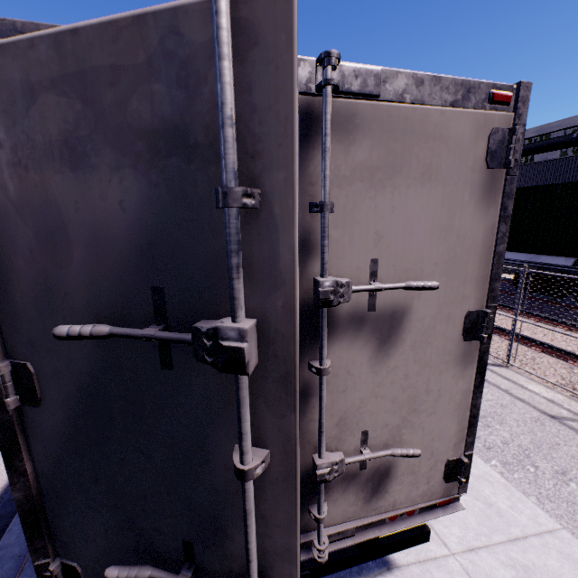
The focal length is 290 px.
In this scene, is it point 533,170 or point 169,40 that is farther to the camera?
point 533,170

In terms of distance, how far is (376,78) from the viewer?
1.35 metres

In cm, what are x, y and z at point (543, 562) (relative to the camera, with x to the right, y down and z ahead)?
(228, 245, 259)

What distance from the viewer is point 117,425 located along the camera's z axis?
1162 millimetres

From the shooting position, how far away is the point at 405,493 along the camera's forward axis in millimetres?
2051

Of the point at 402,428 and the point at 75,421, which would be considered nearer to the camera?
the point at 75,421

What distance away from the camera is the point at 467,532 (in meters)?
2.85

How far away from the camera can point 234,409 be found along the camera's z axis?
1004 mm

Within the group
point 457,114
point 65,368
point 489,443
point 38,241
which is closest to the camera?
point 38,241

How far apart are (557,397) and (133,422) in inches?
273

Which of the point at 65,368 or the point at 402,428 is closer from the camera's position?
the point at 65,368

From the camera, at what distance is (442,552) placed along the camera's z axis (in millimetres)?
2682

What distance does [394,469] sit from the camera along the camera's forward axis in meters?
1.97

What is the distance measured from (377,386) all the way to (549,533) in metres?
2.89

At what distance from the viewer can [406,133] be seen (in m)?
1.48

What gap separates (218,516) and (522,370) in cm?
713

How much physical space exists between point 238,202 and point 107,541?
1696 mm

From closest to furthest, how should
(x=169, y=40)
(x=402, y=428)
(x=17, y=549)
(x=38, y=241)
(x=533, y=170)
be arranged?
(x=169, y=40), (x=38, y=241), (x=402, y=428), (x=17, y=549), (x=533, y=170)

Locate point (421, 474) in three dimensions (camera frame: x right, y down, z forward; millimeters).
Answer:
(935, 1312, 2043)

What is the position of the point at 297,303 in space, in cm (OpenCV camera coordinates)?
(3, 4, 86)

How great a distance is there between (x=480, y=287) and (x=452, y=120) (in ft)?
3.20

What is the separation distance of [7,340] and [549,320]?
11188 millimetres

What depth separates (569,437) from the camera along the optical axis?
14.1ft
